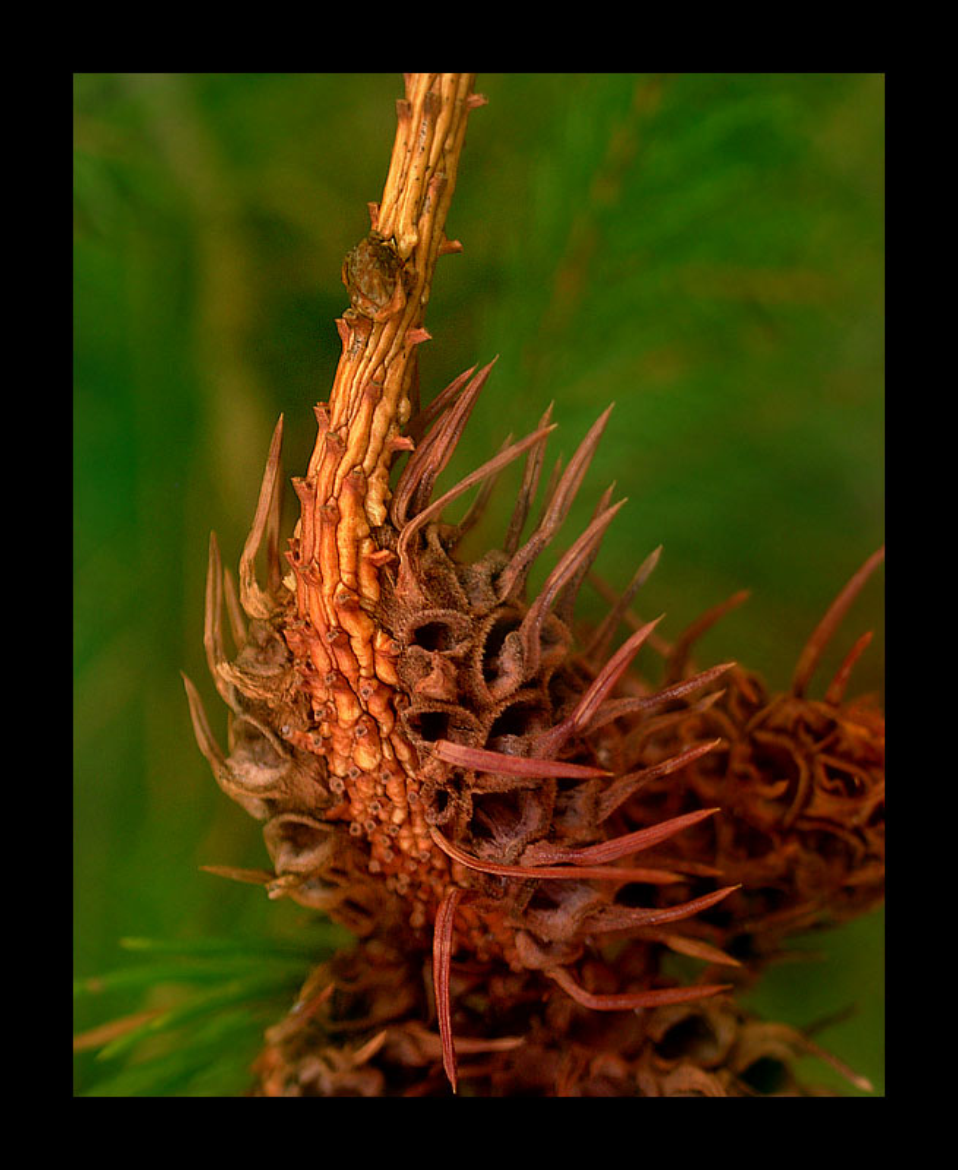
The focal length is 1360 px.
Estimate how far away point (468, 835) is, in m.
0.055
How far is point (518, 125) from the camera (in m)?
0.067
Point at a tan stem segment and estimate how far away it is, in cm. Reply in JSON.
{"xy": [361, 471], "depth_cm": 5.3}
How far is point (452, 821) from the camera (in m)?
0.055
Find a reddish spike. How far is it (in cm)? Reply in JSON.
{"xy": [557, 869], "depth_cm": 5.5}
